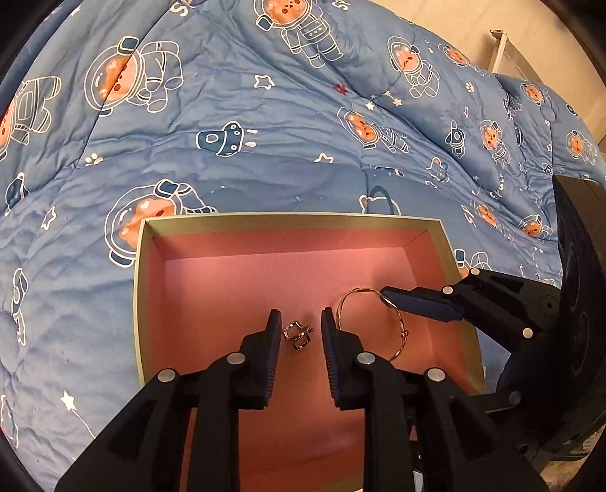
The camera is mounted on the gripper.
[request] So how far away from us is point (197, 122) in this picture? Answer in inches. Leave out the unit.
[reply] 7.3
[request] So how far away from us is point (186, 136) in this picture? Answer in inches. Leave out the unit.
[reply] 7.1
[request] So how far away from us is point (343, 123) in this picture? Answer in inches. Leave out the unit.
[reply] 9.8
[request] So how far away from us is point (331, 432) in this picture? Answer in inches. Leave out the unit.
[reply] 4.6
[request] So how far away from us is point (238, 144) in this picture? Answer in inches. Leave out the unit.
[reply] 7.8
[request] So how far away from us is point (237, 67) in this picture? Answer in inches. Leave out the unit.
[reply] 7.3
